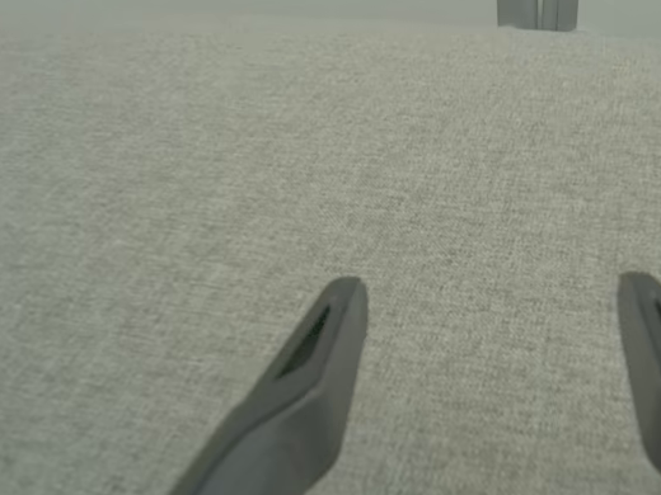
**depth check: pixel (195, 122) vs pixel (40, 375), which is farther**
pixel (195, 122)

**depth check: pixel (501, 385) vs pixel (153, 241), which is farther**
pixel (153, 241)

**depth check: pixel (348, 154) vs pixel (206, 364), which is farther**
pixel (348, 154)

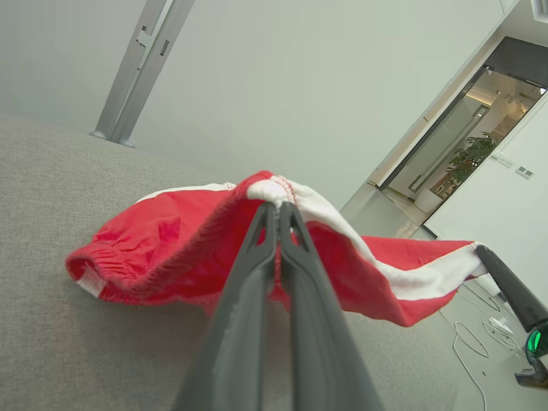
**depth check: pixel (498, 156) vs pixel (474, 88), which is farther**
pixel (474, 88)

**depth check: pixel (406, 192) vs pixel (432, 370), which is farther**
pixel (406, 192)

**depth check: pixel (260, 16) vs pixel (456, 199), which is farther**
pixel (456, 199)

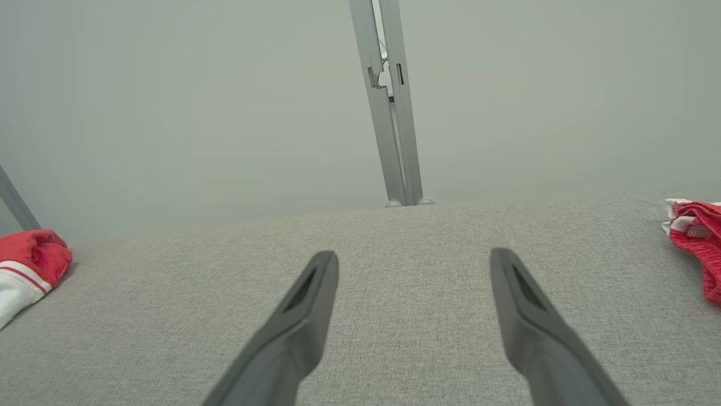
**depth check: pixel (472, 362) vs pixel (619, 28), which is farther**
pixel (619, 28)

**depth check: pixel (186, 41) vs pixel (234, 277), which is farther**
pixel (186, 41)

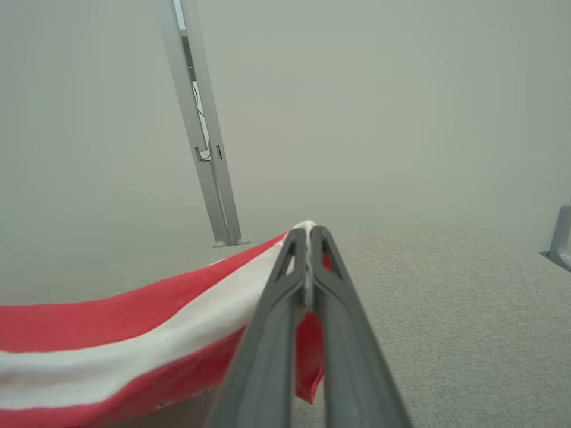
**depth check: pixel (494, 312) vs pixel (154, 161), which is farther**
pixel (154, 161)

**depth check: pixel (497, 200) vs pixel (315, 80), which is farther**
pixel (497, 200)

